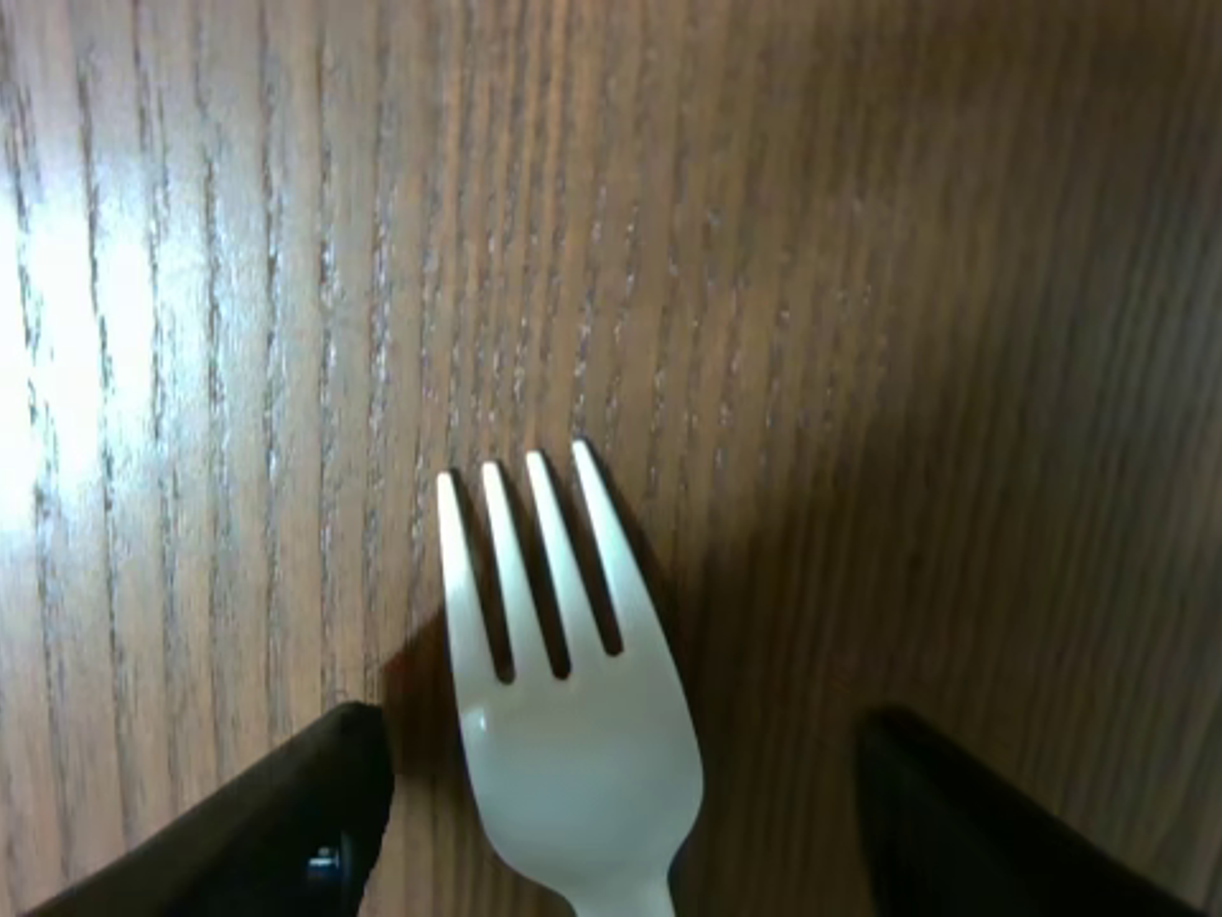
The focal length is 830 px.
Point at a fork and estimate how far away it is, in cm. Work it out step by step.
Pixel: (581, 739)
Endpoints: (460, 717), (673, 665)
Apparent size = sqrt((673 - 460)**2 + (717 - 665)**2) = 219 px
Actual size ~ 2.6 cm
Depth = focal length * actual size / apparent size = 830 * 2.6 / 219 = 9.9 cm
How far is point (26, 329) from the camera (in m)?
0.084
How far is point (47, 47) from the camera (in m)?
0.078
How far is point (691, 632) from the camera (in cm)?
10.3
